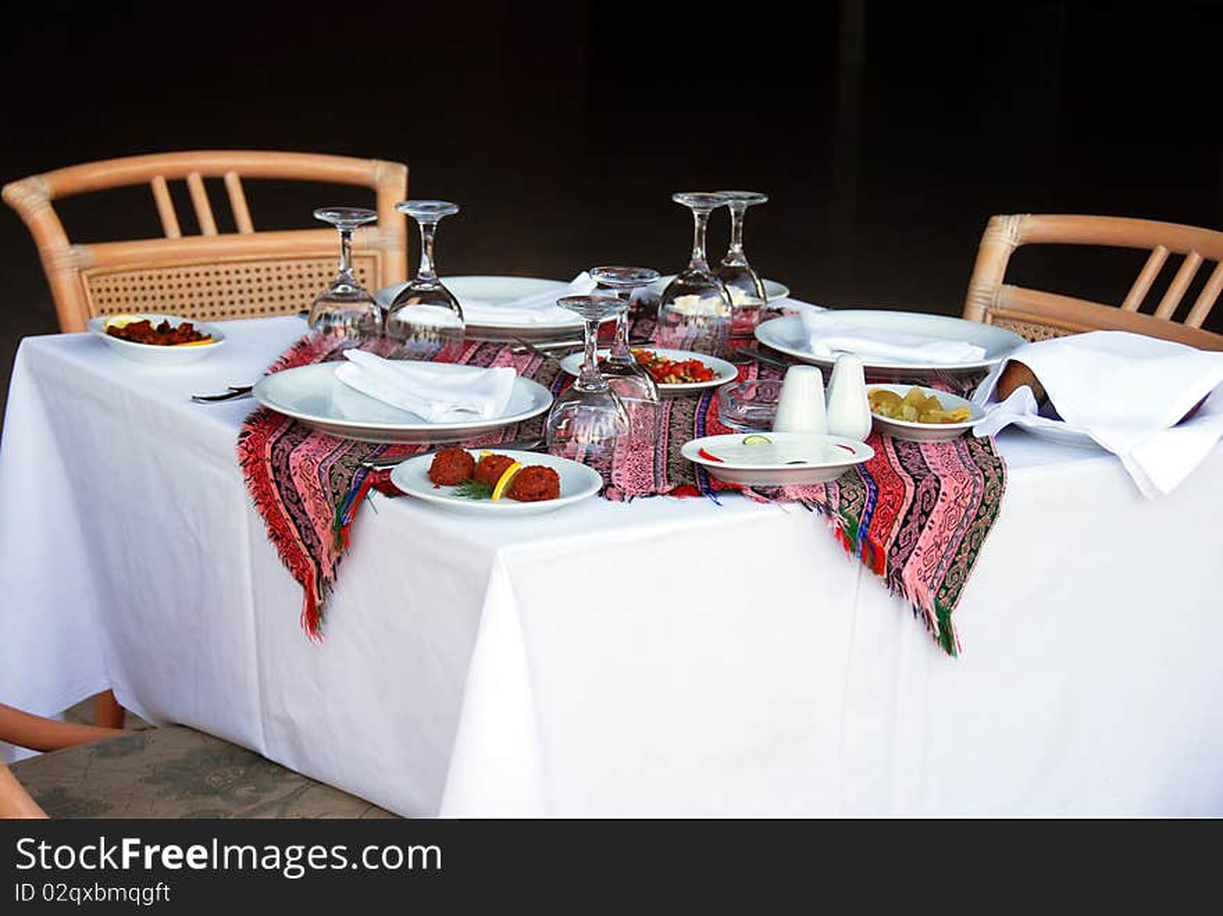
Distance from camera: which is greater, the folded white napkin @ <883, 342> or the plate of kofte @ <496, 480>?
The folded white napkin.
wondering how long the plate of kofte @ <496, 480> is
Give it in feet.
Approximately 0.6ft.
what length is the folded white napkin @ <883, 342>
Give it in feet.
Approximately 0.7ft.
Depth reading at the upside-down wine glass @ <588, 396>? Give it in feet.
Approximately 7.3ft.
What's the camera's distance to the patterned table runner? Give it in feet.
Approximately 7.0ft.
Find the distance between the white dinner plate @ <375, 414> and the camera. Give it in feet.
Approximately 7.7ft.
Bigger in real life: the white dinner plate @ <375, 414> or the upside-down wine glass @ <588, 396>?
The white dinner plate.
